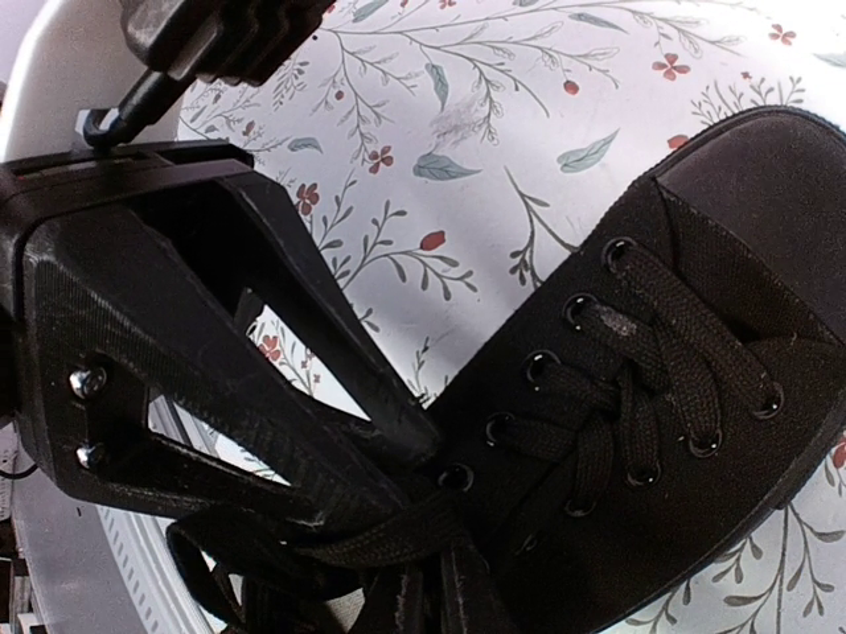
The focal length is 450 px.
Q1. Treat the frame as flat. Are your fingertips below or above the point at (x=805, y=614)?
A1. Above.

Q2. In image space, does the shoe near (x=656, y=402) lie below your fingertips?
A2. No.

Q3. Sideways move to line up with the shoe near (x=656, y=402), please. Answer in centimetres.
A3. Right by 4.8 cm.

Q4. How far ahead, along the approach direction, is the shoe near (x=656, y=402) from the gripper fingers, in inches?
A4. Roughly 0.3 in.

